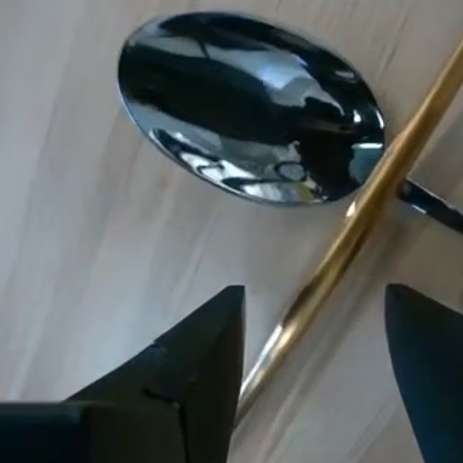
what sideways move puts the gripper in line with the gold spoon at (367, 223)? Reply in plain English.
The side-to-side move that centers the gripper on the gold spoon at (367, 223) is 1.0 cm to the right.
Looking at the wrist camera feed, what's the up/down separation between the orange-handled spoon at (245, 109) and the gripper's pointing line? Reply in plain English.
Measured in the wrist cam image, the orange-handled spoon at (245, 109)'s vertical distance from the end effector's aim line is 4.6 cm up.
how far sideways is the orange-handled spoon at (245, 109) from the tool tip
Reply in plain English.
The lateral move that lines the hand up with the orange-handled spoon at (245, 109) is 1.6 cm to the left.
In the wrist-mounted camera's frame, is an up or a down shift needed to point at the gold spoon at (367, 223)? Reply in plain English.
To line up on the gold spoon at (367, 223), the camera view shows the gripper should go up.
